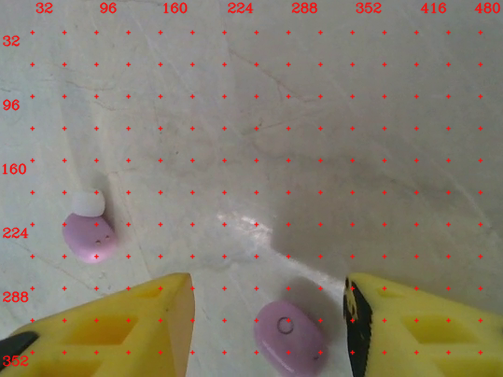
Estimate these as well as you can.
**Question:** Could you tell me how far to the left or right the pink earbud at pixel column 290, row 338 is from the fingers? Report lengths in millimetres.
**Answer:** 6 millimeters to the right

